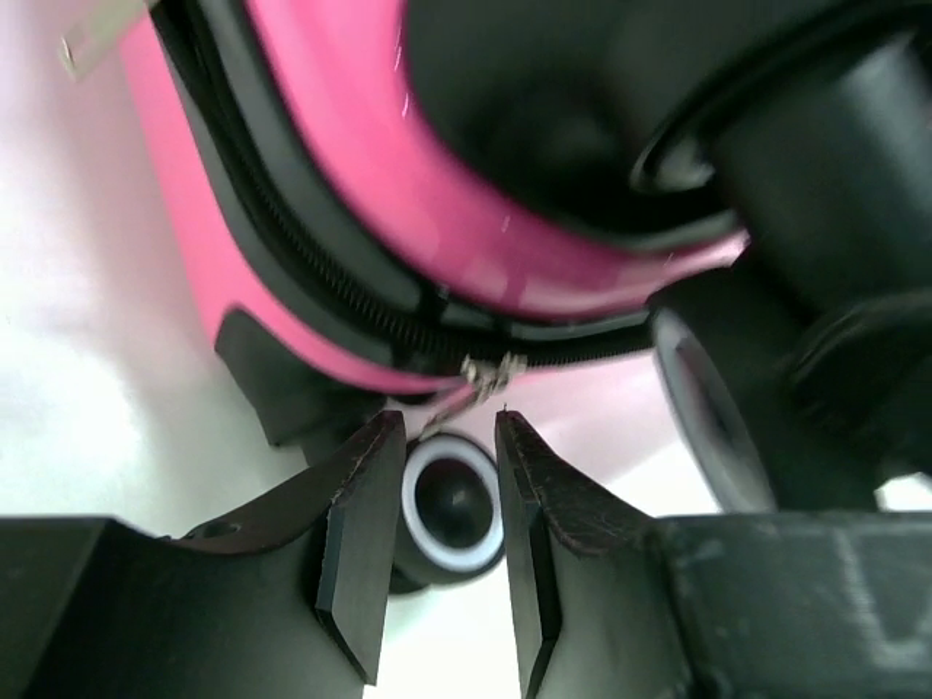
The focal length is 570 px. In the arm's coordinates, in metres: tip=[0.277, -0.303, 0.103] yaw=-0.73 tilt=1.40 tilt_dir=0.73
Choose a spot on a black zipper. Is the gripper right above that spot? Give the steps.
Black zipper: at (182, 28)
Going straight down, the gripper lands at: (447, 419)
Gap right in the image ≈ -0.081 m
Gap up in the image ≈ 0.065 m
Image right, in the arm's axes = (cos(yaw), sin(yaw)) = (cos(-0.73), sin(-0.73)) = (0.745, -0.667)
Image up, in the arm's axes = (-sin(yaw), cos(yaw)) = (0.667, 0.745)
Move = gap right * image right + gap up * image up = -0.081 * (0.745, -0.667) + 0.065 * (0.667, 0.745) = (-0.017, 0.102) m
New position = tip + move = (0.277, -0.303) + (-0.017, 0.102) = (0.260, -0.201) m
Distance to move = sqrt((-0.017)^2 + 0.102^2) = 0.103 m
Lined up (within 0.02 m)? 0.103 >= 0.02, so no
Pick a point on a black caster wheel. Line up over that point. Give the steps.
Black caster wheel: at (452, 532)
Going straight down, the gripper lands at: (447, 419)
Gap right in the image ≈ 0.030 m
Gap up in the image ≈ -0.017 m
Image right, in the arm's axes = (cos(yaw), sin(yaw)) = (cos(-0.73), sin(-0.73)) = (0.745, -0.667)
Image up, in the arm's axes = (-sin(yaw), cos(yaw)) = (0.667, 0.745)
Move = gap right * image right + gap up * image up = 0.030 * (0.745, -0.667) + (-0.017) * (0.667, 0.745) = (0.011, -0.033) m
New position = tip + move = (0.277, -0.303) + (0.011, -0.033) = (0.288, -0.336) m
Distance to move = sqrt(0.011^2 + (-0.033)^2) = 0.035 m
Lined up before the move (within 0.02 m)? 0.035 >= 0.02, so no
